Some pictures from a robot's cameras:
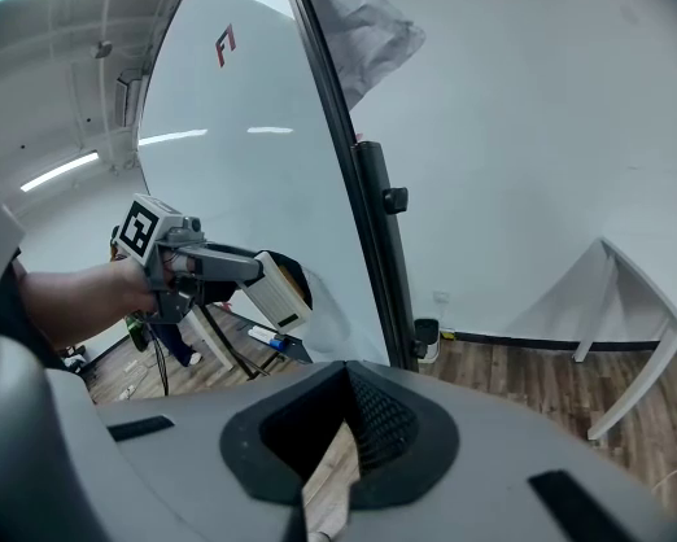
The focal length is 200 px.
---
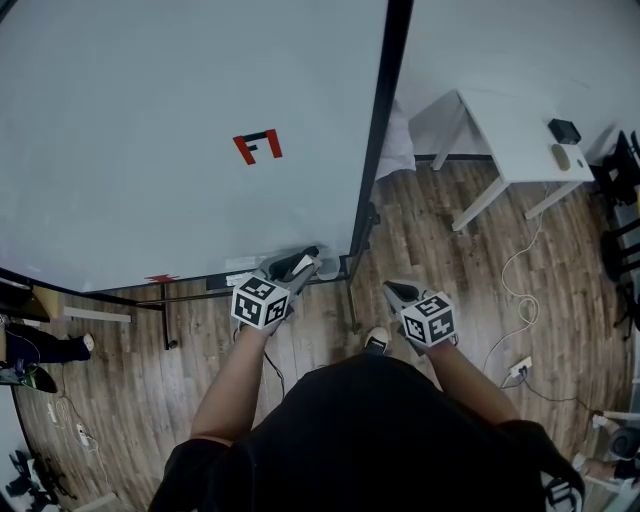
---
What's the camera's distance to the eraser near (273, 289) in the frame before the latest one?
around 24.5 cm
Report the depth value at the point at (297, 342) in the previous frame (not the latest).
around 42.4 cm
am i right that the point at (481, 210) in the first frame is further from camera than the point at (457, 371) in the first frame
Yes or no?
no
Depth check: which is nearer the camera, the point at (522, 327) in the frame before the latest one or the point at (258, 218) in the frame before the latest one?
the point at (258, 218) in the frame before the latest one
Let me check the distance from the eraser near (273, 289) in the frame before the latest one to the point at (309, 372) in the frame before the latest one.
around 17.2 cm
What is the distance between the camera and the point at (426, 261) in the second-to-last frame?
around 109.7 cm
